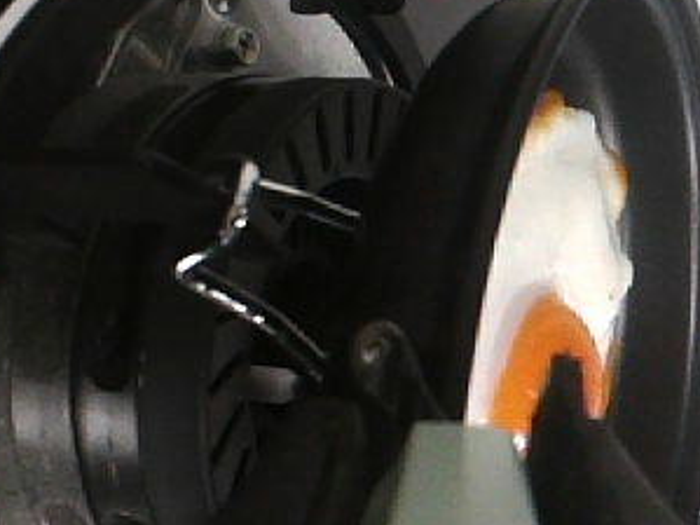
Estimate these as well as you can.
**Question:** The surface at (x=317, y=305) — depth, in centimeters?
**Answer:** 23.1 cm

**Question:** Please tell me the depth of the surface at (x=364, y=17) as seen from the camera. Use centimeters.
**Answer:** 27.5 cm

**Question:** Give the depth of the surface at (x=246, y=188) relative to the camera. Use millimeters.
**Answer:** 150 mm

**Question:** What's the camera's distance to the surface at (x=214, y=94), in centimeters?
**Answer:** 22.4 cm

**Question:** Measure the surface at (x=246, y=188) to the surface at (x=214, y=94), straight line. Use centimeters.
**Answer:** 7.8 cm

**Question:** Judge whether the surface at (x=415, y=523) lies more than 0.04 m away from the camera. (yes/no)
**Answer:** yes

